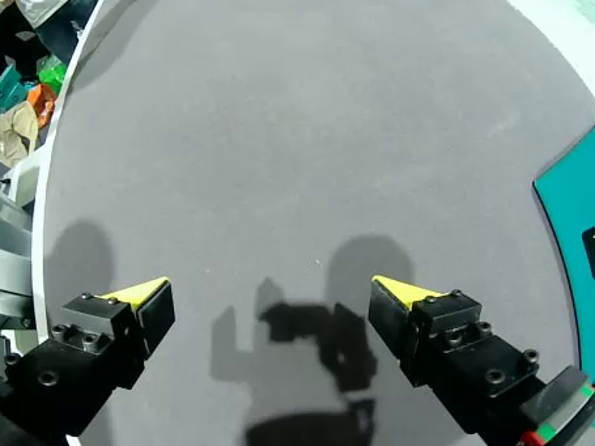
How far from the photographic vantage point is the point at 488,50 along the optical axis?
0.290 meters

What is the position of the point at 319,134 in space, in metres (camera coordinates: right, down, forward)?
(0.023, -0.090, 0.271)

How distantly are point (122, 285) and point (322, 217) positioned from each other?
0.215 meters

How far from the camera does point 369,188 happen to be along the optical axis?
0.251 meters

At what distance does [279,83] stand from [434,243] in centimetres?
24.5

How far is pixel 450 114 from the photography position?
26.5 centimetres

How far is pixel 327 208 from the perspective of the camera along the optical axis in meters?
0.249

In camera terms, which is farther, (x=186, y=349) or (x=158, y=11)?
(x=158, y=11)

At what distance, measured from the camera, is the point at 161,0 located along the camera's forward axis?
416mm

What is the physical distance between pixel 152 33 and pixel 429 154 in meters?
0.502

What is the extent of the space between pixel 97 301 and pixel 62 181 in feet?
1.207

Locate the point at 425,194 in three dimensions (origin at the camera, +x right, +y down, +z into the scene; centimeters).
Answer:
(12.2, -2.4, 24.3)

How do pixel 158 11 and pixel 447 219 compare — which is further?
pixel 158 11

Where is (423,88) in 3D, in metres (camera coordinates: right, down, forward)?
(0.154, -0.153, 0.278)

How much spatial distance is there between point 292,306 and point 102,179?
274 mm

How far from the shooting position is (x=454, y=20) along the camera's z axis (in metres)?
0.315

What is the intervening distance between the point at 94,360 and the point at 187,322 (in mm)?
197

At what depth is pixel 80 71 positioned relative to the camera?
37.6 centimetres

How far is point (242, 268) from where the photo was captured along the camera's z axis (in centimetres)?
24.0

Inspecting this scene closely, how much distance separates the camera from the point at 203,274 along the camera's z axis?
0.241 meters

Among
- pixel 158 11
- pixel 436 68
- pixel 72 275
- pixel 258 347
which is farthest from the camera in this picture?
pixel 158 11

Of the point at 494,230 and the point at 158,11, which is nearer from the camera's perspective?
the point at 494,230

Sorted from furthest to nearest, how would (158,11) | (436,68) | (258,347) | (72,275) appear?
(158,11)
(436,68)
(72,275)
(258,347)
